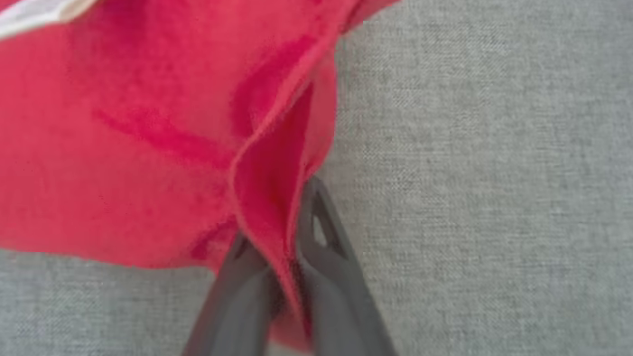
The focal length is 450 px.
<question>In this picture, how far from the camera is the point at (561,79) (centimeters)? Answer in JSON.</question>
<answer>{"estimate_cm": 13.5}</answer>
<question>What's the camera's distance to the point at (568,172) (centimeters)? Answer in JSON.</question>
<answer>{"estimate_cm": 12.8}</answer>
<question>distance the point at (434,141) and the point at (602,332)
(in centimeters) Answer in JSON.</question>
<answer>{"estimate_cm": 6.9}</answer>
